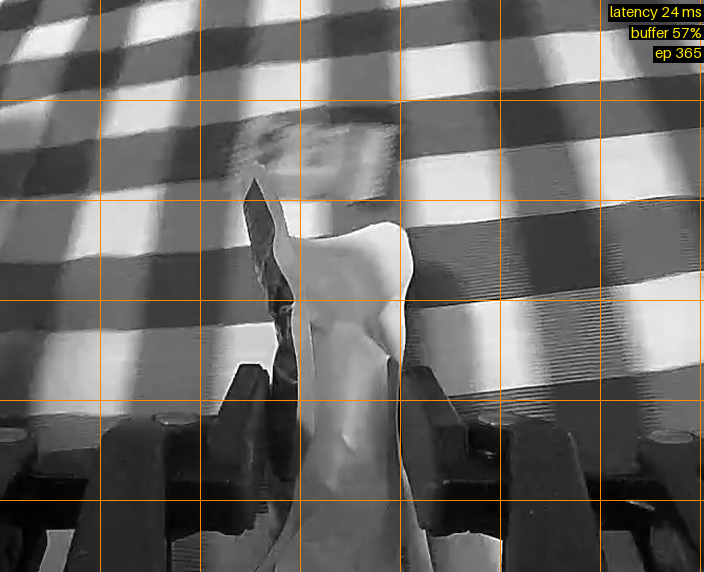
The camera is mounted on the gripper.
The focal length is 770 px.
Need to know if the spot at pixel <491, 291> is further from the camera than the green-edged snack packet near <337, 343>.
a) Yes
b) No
a)
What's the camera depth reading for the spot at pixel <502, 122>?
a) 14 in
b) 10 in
b)
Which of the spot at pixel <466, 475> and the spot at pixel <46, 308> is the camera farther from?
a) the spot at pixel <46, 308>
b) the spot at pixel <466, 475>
a)
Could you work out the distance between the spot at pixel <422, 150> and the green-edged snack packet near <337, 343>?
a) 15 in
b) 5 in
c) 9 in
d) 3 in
b)
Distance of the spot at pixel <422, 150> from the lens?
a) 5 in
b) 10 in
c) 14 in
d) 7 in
b)
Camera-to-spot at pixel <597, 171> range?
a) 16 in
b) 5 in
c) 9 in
c)
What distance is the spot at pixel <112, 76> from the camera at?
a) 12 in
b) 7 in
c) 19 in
a)
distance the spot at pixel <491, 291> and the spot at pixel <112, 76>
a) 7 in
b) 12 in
a)
